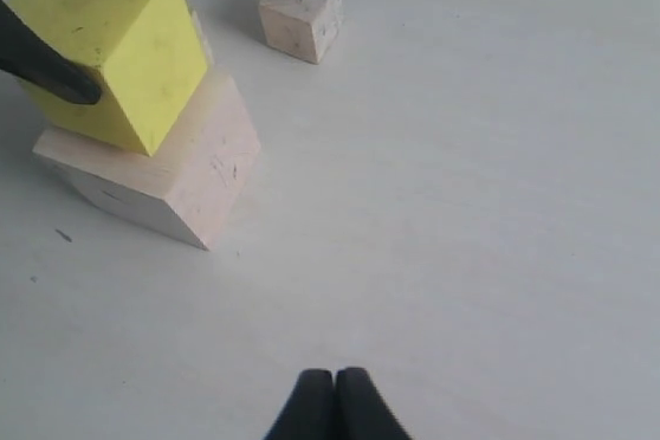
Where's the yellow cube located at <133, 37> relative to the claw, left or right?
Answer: left
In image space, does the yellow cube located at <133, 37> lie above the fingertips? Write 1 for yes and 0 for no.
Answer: 1
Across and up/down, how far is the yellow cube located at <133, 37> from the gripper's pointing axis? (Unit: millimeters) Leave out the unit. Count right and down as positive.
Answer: -80, -72
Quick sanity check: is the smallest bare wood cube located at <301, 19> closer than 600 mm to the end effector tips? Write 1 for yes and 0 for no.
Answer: 1
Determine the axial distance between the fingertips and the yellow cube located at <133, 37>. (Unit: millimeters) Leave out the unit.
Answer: 160
